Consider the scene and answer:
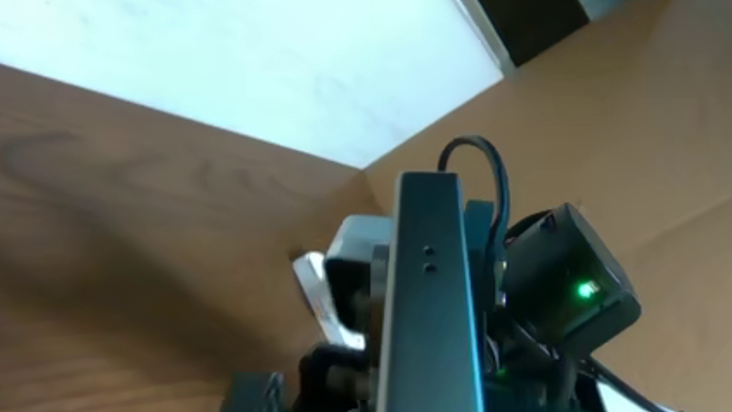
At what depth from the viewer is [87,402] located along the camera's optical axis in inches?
16.98

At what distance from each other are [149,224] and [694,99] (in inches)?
34.52

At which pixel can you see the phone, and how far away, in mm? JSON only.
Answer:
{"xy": [435, 345], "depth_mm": 82}

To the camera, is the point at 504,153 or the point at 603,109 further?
the point at 504,153

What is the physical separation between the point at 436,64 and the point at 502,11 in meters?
0.227

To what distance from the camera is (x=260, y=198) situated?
80.8cm

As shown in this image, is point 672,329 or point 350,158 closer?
point 672,329

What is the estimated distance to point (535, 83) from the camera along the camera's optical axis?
3.452 ft

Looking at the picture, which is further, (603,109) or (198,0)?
(603,109)

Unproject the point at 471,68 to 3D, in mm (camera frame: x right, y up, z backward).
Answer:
(187, 239, -981)

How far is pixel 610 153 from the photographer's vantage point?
0.981 m

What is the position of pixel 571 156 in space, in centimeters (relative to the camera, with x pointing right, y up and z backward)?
(38.2, 9.1, -101.0)

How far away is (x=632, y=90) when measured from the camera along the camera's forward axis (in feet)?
3.189

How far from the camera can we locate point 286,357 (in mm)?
662

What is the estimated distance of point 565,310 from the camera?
0.852 feet

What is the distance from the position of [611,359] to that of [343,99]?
647 millimetres

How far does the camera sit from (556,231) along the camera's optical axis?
0.869 feet

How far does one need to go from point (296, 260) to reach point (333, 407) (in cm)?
55.3
